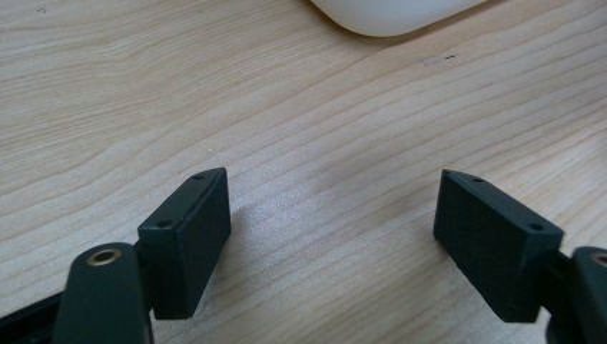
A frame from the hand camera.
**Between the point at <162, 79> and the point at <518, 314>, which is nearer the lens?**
point at <518, 314>

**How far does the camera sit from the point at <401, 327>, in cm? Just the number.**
9.2

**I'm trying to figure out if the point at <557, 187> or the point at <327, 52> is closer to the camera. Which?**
point at <557, 187>

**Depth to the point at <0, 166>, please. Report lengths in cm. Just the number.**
11.7

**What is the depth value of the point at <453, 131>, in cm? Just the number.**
12.7

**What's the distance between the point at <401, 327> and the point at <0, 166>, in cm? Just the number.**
15.4

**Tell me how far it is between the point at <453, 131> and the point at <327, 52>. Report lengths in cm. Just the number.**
6.8

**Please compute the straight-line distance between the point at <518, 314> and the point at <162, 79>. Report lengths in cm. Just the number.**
15.0

